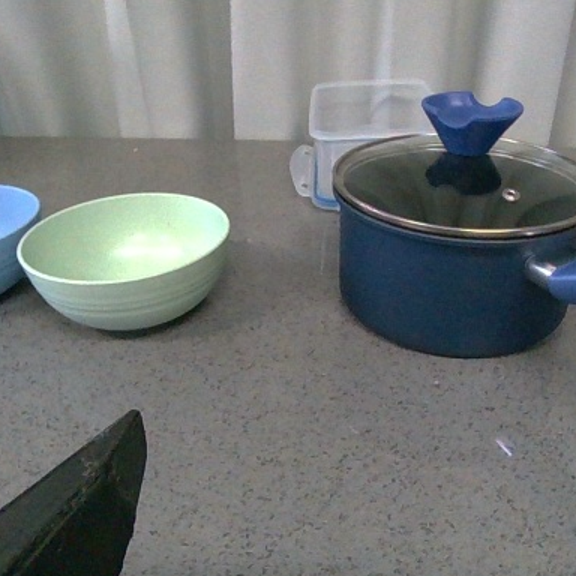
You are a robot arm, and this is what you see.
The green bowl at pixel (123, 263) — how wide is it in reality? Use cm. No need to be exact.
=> approx. 12 cm
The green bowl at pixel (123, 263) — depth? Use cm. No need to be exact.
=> approx. 44 cm
